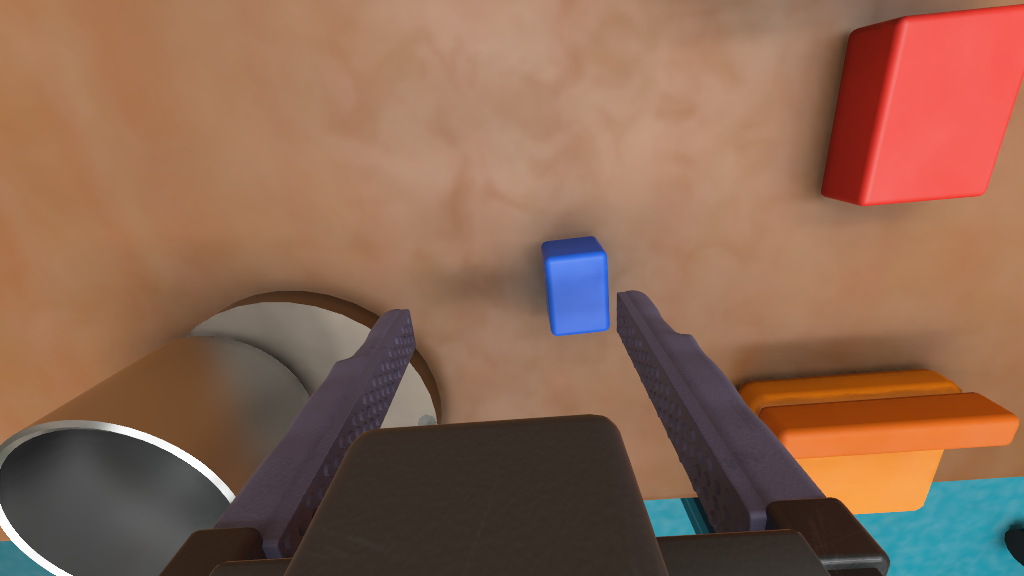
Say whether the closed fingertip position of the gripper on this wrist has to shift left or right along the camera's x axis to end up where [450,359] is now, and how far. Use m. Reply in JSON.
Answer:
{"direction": "left", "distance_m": 0.035}

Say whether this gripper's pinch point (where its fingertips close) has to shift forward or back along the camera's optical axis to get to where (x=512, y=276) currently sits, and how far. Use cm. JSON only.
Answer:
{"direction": "forward", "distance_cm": 5.2}

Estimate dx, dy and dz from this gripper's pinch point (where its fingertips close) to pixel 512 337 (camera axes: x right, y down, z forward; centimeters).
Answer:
(0.0, 1.5, 6.5)

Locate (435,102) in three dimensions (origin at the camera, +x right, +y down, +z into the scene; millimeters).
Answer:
(-34, -83, 189)

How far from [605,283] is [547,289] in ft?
0.085

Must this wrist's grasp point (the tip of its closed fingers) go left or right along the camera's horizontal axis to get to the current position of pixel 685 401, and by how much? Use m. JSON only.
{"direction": "right", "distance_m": 0.040}

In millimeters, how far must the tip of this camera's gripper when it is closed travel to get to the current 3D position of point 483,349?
74

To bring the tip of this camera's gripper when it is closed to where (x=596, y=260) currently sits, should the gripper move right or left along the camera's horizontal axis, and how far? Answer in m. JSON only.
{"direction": "right", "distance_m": 0.036}

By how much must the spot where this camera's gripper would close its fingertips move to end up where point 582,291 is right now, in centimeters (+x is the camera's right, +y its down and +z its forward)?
(3.1, -1.1, 2.3)

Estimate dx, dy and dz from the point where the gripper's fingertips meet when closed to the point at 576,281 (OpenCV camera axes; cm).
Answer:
(2.8, -1.5, 2.1)

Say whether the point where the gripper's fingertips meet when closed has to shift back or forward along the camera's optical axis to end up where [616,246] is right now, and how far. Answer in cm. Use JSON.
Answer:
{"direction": "forward", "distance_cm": 4.6}

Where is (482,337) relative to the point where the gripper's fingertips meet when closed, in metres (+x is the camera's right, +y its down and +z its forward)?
(-0.017, 0.015, 0.065)

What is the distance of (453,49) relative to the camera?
181mm

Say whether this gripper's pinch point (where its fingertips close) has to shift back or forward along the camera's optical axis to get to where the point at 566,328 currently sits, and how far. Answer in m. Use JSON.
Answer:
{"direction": "forward", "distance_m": 0.030}

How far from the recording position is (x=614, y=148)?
0.644 feet

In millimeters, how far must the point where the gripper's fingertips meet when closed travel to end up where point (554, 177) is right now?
76

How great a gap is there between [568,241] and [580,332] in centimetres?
4.4

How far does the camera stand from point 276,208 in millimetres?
207

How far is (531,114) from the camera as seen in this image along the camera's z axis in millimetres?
191

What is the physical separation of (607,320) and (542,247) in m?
0.046
